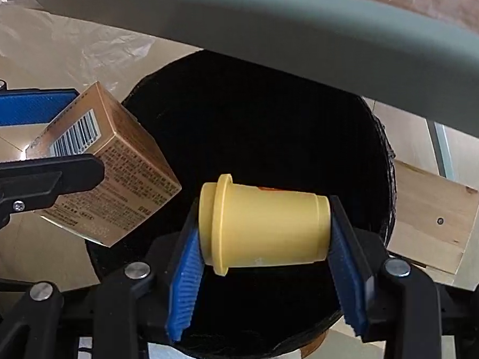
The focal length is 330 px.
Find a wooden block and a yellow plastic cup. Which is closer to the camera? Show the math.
Wooden block: at (436, 209), depth ≈ 37.8 cm
Yellow plastic cup: at (246, 226), depth ≈ 9.5 cm
Depths: 9.5 < 37.8
Closer to the camera: yellow plastic cup
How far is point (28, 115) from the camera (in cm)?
12.7
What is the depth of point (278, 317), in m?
0.174
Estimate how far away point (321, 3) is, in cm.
8.1
